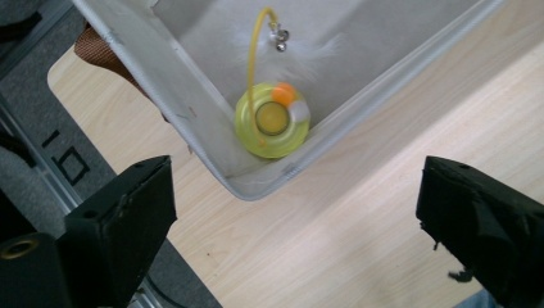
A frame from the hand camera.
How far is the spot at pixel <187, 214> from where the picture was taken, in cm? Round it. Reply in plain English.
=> In camera coordinates, the spot at pixel <187, 214> has a depth of 40 cm.
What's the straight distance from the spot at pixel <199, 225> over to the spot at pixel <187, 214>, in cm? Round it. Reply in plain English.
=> Going straight from the spot at pixel <199, 225> to the spot at pixel <187, 214> covers 2 cm.
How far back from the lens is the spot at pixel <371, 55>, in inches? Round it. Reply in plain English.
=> Along the camera's viewing axis, the spot at pixel <371, 55> is 14 in out.
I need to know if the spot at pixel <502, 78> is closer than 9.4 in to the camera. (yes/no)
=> No
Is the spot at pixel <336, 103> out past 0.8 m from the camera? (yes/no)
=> No
